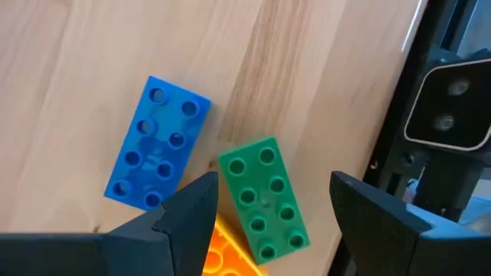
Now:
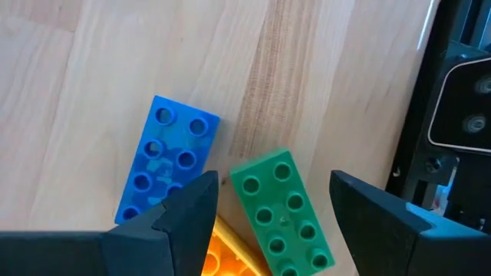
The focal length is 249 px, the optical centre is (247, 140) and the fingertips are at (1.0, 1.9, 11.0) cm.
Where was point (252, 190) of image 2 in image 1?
[238, 172]
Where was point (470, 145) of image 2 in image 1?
[440, 141]
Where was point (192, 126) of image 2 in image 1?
[184, 107]
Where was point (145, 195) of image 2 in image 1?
[135, 170]
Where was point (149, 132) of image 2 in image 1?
[142, 110]
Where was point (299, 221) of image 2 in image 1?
[280, 204]
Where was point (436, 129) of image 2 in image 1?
[412, 126]
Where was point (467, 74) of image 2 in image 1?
[442, 77]
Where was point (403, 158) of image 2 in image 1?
[381, 151]
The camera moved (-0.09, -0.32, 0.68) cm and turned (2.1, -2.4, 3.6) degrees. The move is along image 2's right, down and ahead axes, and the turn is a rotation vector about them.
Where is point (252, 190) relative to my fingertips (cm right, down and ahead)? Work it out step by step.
Same point in image 1: (238, 172)
Lens distortion: small
With the camera's turn undone = (238, 172) rotated by (-2.1, 2.4, -3.6) degrees = (251, 181)
Parallax in y = 181 - 190 = -9 px, too small to triangulate
Depth ≈ 12.0 cm
Right of the camera = (x - centre x) × depth / focal length = (252 - 247) × 12.0 / 249 = 0.2 cm
Down from the camera = (y - centre y) × depth / focal length = (190 - 140) × 12.0 / 249 = 2.4 cm
Offset = (right, down, depth) - fingertips = (0.2, 2.4, 12.0) - (1.0, 1.9, 11.0) = (-0.8, 0.5, 1.0) cm
Between the fingers? maybe
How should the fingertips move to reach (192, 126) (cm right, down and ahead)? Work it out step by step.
Same point in image 1: (184, 107)
Lens distortion: small
With the camera's turn undone = (184, 107) rotated by (-2.1, 2.4, -3.6) degrees = (194, 120)
Parallax in y = 120 - 126 = -6 px, too small to triangulate
Depth ≈ 11.9 cm
Right of the camera = (x - centre x) × depth / focal length = (192 - 247) × 11.9 / 249 = -2.6 cm
Down from the camera = (y - centre y) × depth / focal length = (126 - 140) × 11.9 / 249 = -0.7 cm
Offset = (right, down, depth) - fingertips = (-2.6, -0.7, 11.9) - (1.0, 1.9, 11.0) = (-3.6, -2.6, 0.9) cm
Between the fingers? no
